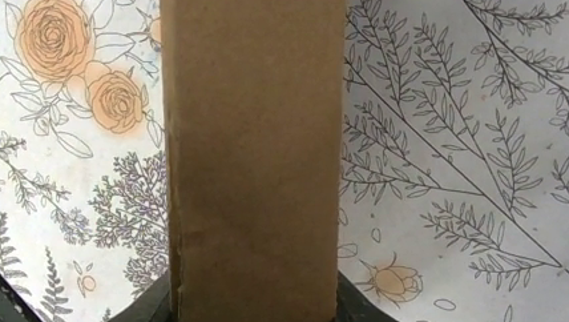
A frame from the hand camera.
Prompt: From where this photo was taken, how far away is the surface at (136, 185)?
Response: 259 mm

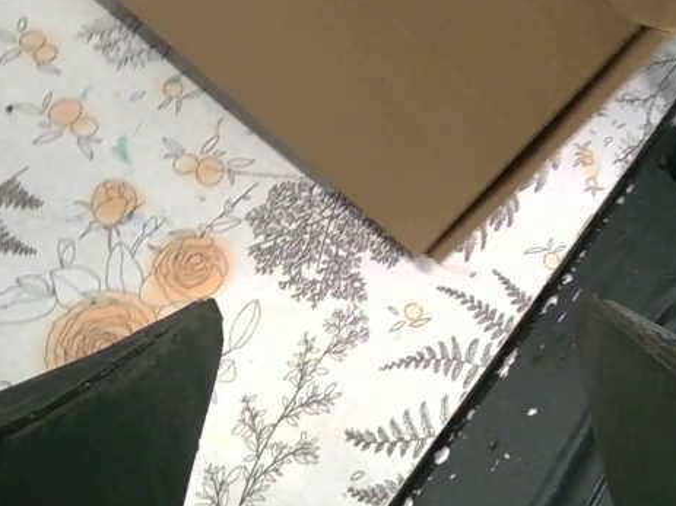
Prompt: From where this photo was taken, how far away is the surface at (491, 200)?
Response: 219 mm

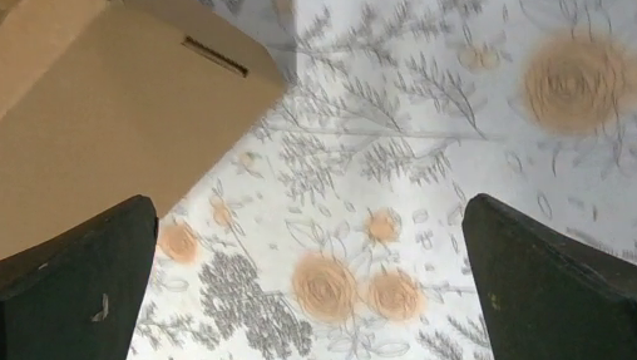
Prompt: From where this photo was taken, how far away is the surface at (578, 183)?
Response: 248 mm

